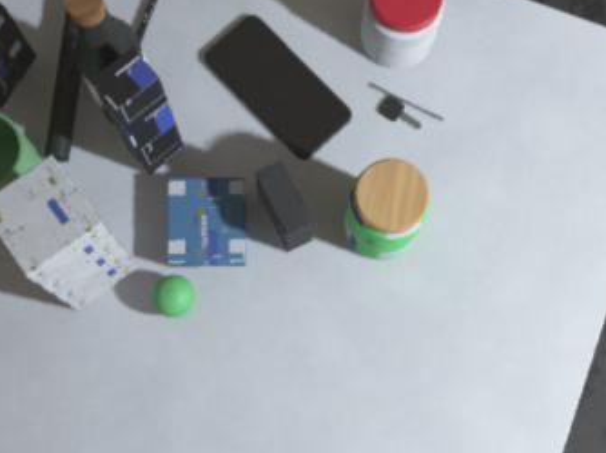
Depth of the phone at x=278, y=87 from the viewer?
40.7in, roughly.
Depth of point x=153, y=290 from the viewer?
37.8in, roughly.
Depth of the box at x=57, y=234 from the viewer?
31.8in, roughly.
